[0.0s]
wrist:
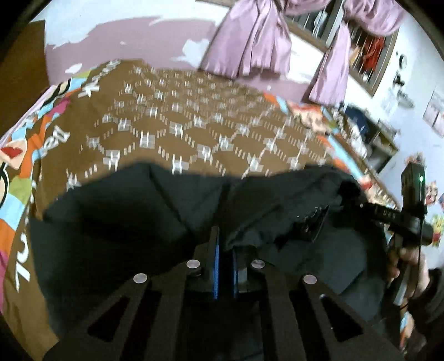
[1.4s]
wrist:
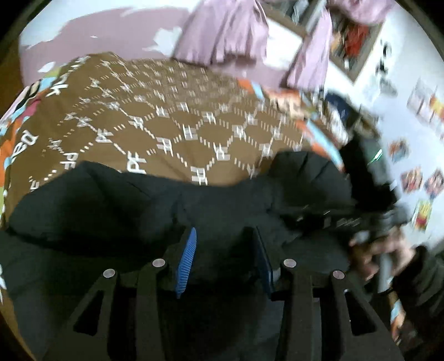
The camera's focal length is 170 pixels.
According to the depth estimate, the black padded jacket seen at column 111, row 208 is 11.5 centimeters from the camera.
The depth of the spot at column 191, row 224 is 13.3 centimeters.
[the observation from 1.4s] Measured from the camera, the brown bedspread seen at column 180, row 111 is 33.2 centimeters away.
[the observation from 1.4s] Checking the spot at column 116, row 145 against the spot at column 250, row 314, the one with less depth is the spot at column 250, row 314.
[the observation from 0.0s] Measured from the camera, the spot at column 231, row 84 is 70.5 centimeters away.
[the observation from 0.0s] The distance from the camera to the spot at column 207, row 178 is 17.9 centimeters.
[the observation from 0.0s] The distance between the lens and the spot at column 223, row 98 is 56.4 centimeters.
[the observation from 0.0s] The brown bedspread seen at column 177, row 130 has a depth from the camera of 29.9 centimeters.
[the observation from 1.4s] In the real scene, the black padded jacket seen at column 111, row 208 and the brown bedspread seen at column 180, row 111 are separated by 28.2 centimeters, point to point.
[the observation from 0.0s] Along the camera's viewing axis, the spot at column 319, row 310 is 4.2 centimeters out.
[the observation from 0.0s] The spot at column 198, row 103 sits 48.1 centimeters from the camera.
